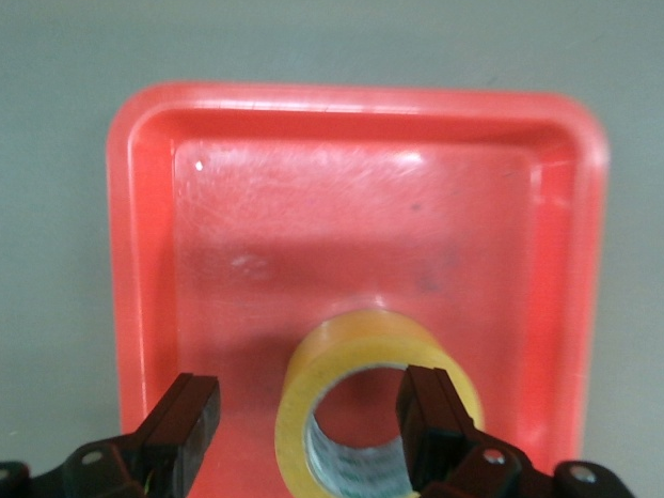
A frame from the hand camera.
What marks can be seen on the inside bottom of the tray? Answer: It has light scuffs and scratches.
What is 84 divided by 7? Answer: 12
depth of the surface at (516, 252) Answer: 9.9 inches
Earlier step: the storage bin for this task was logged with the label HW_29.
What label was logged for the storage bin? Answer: HW_29
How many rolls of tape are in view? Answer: There is one roll of tape.
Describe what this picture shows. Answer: A gripper's two black fingers reach over a red plastic tray on a grey-green surface, with a roll of yellowish tape lying in the tray.
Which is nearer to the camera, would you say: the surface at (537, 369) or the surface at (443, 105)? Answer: the surface at (443, 105)
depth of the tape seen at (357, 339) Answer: 7.2 inches
